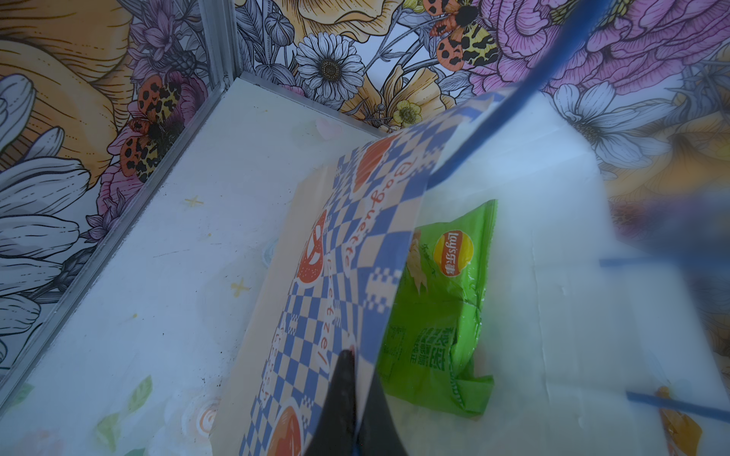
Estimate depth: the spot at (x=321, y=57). around 459 millimetres
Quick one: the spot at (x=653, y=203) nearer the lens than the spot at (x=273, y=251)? no
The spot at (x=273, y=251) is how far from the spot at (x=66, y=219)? around 230 millimetres
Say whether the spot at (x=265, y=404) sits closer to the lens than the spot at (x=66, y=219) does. yes
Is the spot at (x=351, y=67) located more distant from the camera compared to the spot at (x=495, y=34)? yes
